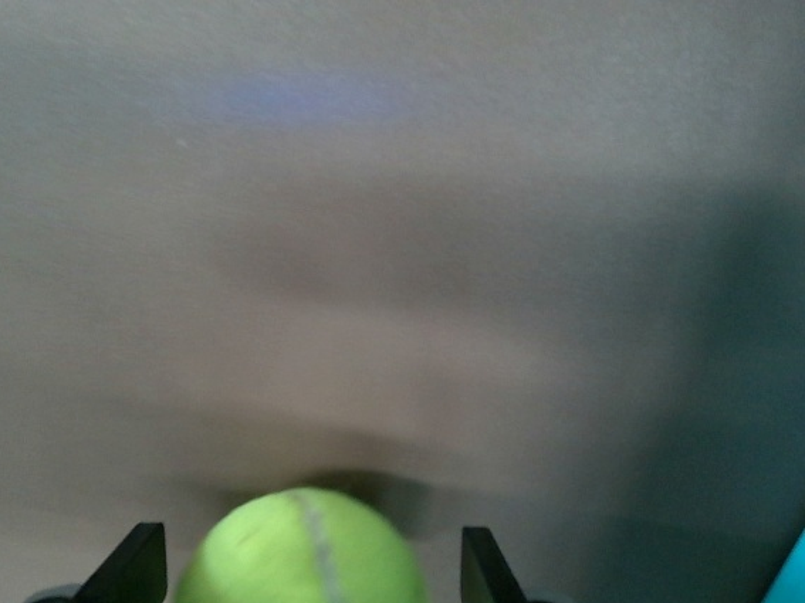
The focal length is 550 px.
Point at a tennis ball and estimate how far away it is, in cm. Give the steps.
Position in the image: (301, 589)
Opposite edges: (179, 584), (423, 584)
Size in pixels = 423 − 179 = 244 px
Real size ≈ 5.9 cm
Depth = focal length × real size / size in pixels = 550 × 5.9 / 244 = 13.3 cm
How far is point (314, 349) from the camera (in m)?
0.147
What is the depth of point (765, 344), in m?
0.141
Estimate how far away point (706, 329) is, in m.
0.140
